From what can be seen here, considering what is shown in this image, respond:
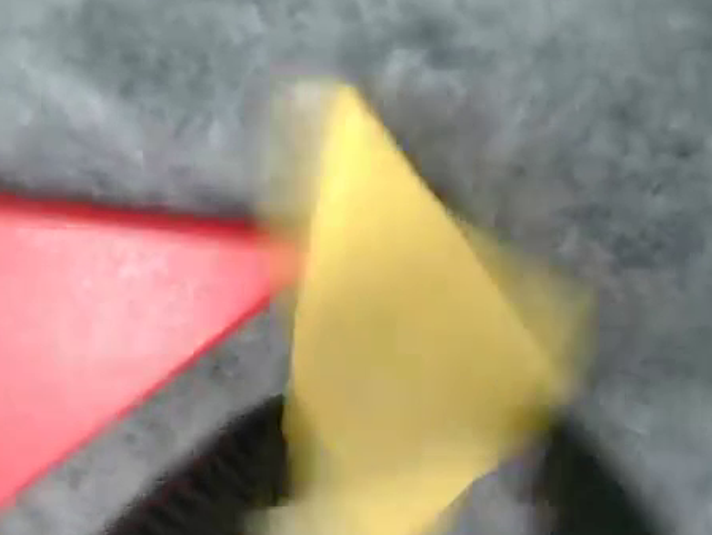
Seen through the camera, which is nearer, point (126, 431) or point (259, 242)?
point (259, 242)

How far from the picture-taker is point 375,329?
0.362ft

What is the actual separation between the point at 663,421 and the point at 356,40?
0.271 ft

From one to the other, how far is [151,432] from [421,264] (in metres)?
0.062

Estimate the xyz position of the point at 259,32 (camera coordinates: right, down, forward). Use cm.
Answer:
(-1.4, -3.3, 10.5)

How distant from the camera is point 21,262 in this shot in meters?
0.107

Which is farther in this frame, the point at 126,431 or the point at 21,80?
the point at 126,431

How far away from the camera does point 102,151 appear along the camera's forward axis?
0.369 feet

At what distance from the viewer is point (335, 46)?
105 mm

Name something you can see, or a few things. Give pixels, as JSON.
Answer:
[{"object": "small yellow wooden triangle", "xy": [403, 353]}]

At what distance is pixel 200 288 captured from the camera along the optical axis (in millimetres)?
108

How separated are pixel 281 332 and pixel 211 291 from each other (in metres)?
0.018

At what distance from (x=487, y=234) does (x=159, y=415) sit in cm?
6.7

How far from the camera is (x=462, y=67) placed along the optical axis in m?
0.105

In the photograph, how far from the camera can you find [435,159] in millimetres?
110

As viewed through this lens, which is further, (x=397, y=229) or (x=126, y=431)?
(x=126, y=431)

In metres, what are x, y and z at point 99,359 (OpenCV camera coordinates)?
(-0.040, 0.014, 0.113)

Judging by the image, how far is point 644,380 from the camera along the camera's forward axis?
0.400 ft
